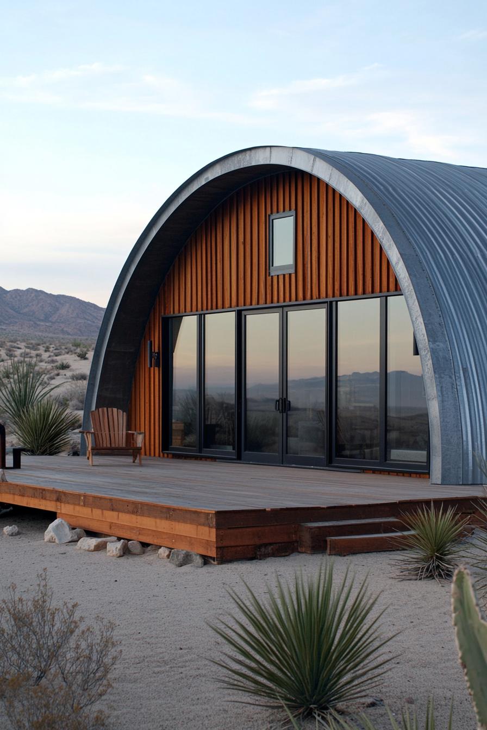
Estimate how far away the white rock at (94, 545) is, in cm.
752.0
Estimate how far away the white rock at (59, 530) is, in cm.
807.0
